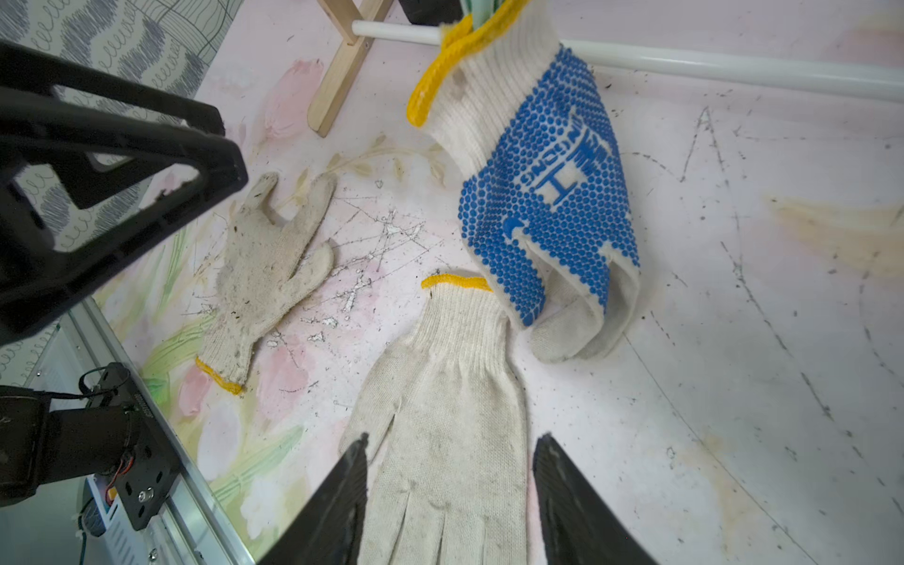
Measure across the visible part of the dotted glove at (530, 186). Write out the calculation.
True size ≈ 9.9 cm
Edge pixels: (460, 219), (617, 148)
Size in pixels = √((617 - 460)² + (219 - 148)²) = 172 px
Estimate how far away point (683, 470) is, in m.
0.170
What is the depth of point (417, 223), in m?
0.276
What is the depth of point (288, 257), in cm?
31.8
